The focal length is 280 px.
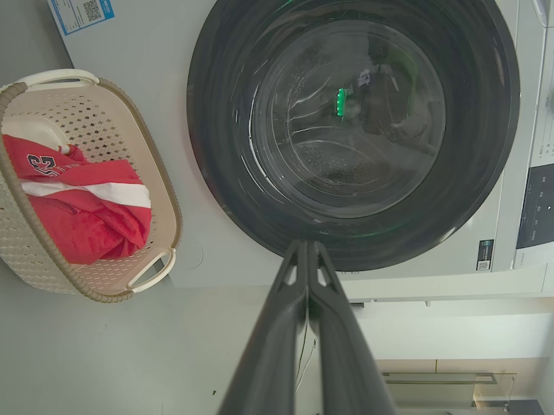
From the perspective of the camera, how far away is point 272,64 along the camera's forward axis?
0.43 m

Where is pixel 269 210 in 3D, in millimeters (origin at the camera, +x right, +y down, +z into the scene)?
(-11, 6, 478)

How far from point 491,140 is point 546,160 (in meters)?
0.12

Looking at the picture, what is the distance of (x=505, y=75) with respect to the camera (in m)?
0.30

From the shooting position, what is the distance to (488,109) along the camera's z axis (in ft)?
1.10

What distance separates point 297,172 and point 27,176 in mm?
359

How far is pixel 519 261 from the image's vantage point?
1.442 ft

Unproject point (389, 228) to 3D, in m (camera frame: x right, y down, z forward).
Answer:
(0.188, 0.035, 0.449)

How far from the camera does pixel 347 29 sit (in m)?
0.40

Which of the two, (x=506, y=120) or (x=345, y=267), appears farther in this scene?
(x=345, y=267)

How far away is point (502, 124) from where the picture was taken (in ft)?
1.08

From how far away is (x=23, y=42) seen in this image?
0.44 m

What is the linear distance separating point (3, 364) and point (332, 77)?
595mm

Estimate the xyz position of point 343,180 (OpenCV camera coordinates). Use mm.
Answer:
(117, -47, 489)

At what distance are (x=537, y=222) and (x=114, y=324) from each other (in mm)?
754

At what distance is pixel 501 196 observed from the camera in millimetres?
404

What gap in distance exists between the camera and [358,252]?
0.47 metres

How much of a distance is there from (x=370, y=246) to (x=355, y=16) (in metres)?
0.35

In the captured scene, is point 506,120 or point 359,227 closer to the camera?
point 506,120

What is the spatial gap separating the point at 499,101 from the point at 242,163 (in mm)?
363

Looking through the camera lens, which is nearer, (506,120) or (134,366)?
(506,120)
